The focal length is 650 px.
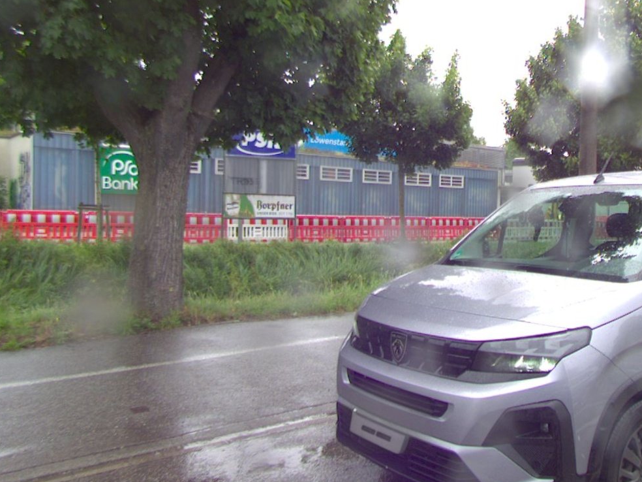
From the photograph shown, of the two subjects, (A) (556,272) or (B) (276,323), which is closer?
(A) (556,272)

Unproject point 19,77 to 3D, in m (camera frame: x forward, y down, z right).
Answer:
(7.46, -1.68, -3.16)

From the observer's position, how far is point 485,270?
11.9 feet

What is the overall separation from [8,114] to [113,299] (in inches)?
101

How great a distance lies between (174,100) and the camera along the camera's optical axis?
25.8 feet

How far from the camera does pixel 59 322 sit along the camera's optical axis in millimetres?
8064

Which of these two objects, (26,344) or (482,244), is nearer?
(482,244)

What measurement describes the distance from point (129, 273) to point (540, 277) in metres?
6.15

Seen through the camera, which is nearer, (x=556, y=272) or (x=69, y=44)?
(x=556, y=272)

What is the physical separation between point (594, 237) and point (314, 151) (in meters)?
32.5

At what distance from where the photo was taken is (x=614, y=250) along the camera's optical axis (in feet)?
15.8

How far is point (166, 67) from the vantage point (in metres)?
7.35

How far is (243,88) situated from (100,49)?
2378mm

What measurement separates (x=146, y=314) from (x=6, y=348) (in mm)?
1531

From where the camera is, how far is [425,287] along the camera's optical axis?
3.55 m

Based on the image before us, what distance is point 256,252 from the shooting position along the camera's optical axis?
1634cm

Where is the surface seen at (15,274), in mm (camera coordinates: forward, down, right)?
(13448, 609, -5718)

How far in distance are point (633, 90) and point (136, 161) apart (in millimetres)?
10866

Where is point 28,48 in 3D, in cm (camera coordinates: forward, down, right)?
(686, -182, -283)

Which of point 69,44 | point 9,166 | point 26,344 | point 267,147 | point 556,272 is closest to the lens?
point 556,272

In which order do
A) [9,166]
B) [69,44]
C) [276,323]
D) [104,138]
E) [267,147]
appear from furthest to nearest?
[9,166], [267,147], [104,138], [276,323], [69,44]

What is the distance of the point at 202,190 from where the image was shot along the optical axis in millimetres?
33169

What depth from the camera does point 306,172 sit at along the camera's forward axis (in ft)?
118
